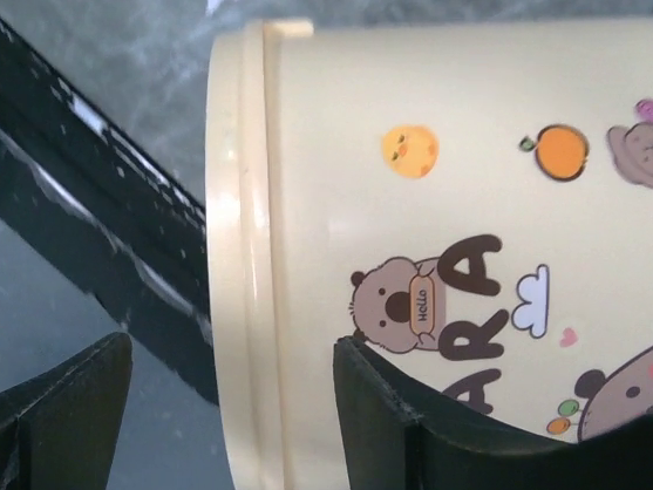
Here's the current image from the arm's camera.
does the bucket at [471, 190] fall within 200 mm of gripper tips yes
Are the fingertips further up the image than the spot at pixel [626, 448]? yes
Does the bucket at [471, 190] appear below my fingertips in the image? no
